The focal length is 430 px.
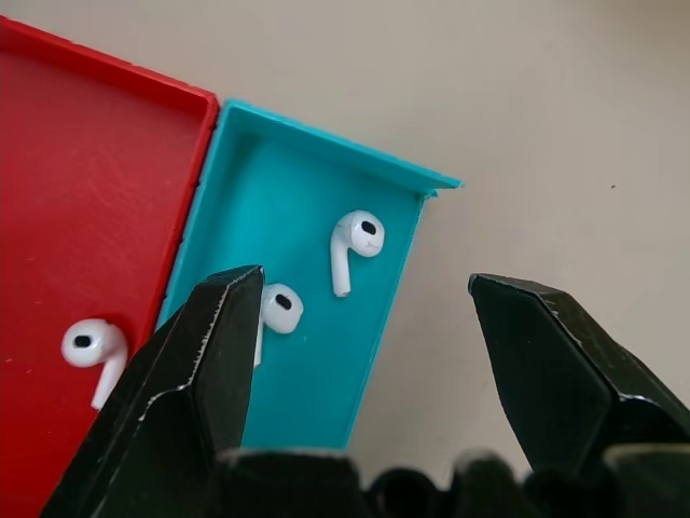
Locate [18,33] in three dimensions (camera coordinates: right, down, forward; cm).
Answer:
(-9.2, -6.4, 12.1)

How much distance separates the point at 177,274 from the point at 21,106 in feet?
0.248

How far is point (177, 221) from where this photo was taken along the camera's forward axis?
0.141 meters

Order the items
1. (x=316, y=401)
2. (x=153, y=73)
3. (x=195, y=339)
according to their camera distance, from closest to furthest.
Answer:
(x=195, y=339) < (x=153, y=73) < (x=316, y=401)

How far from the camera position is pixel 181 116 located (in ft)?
0.471

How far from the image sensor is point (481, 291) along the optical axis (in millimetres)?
99

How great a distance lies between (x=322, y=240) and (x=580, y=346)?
0.337 ft

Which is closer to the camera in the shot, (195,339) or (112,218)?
(195,339)

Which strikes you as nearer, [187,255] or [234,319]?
[234,319]

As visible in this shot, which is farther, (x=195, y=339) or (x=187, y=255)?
(x=187, y=255)

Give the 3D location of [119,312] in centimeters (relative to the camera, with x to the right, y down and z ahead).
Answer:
(-7.5, 1.9, 14.4)

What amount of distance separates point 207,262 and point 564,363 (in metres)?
0.118

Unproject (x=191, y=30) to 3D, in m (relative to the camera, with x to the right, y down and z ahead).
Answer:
(-0.050, -0.078, 0.144)

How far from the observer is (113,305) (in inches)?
5.67

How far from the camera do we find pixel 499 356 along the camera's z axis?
0.293ft

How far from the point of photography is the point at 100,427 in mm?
56

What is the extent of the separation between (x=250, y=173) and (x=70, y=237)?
6.4cm

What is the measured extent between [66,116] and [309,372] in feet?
0.393

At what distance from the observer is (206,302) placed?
0.073 m

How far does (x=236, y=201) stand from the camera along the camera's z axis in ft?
0.496

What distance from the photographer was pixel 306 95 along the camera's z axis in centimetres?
15.3

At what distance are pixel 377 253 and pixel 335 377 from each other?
0.048 metres

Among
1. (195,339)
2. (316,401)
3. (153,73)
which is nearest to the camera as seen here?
(195,339)
